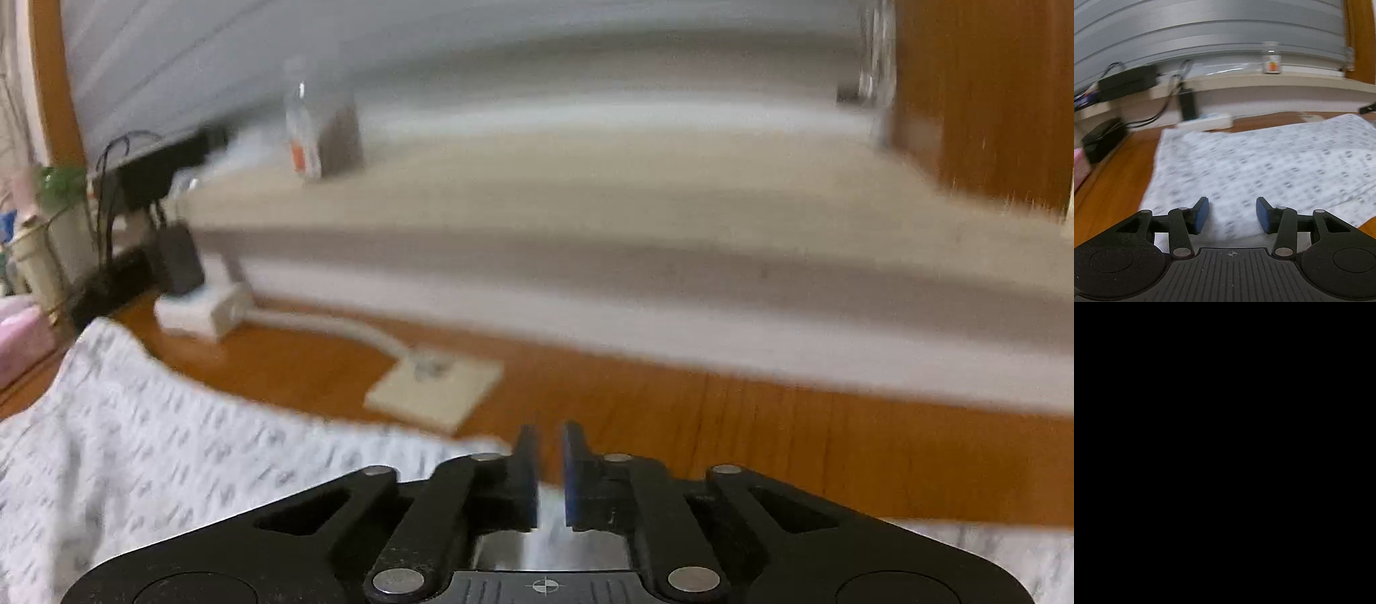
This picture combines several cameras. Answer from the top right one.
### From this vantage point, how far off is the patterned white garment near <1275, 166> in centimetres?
I'd say 23.3 centimetres.

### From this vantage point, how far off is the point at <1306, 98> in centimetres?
I'd say 46.9 centimetres.

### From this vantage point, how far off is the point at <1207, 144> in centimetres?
I'd say 30.0 centimetres.

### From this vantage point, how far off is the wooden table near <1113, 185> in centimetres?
I'd say 24.5 centimetres.

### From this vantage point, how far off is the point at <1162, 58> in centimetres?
I'd say 43.3 centimetres.

